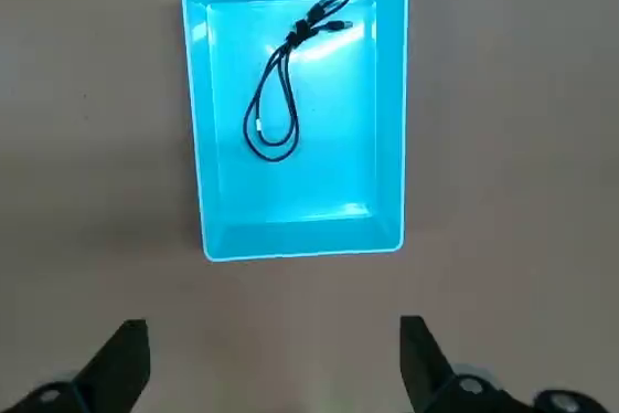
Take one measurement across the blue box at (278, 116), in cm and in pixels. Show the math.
Real size ≈ 24.3 cm
Opposite edges: (192, 118), (405, 114)
Size in pixels = √((405 − 192)² + (118 − 114)²) = 213 px
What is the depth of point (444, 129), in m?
0.593
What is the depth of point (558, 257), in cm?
64.5
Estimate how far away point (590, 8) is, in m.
0.569
